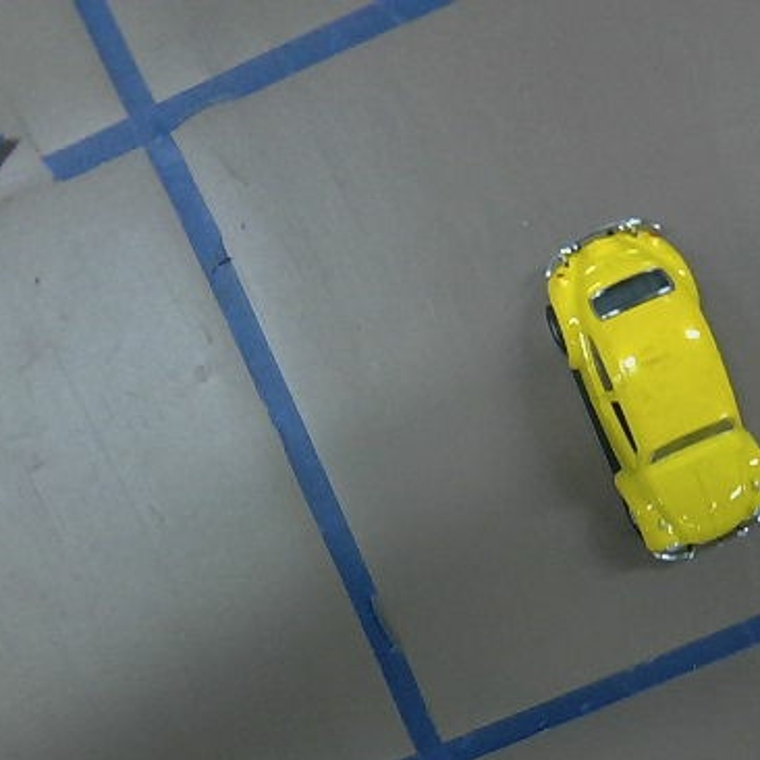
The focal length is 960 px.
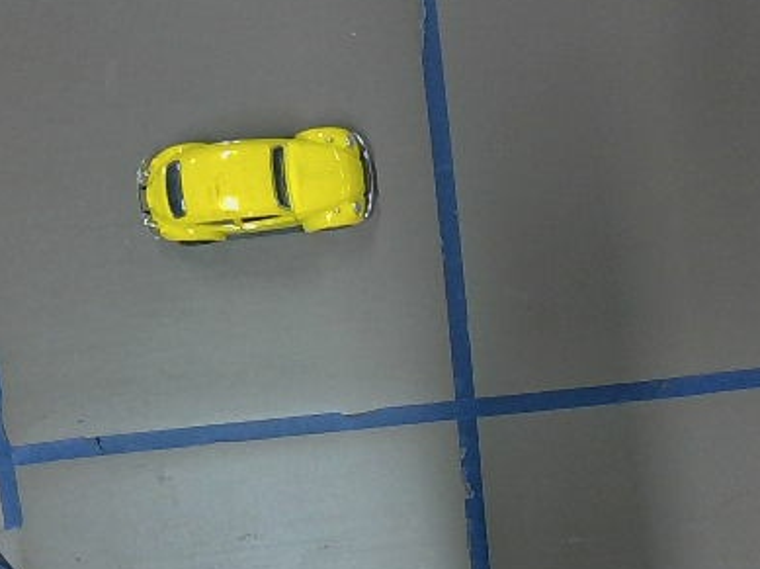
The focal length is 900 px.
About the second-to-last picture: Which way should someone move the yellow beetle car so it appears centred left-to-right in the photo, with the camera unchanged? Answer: Left
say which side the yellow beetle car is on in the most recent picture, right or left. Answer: Left
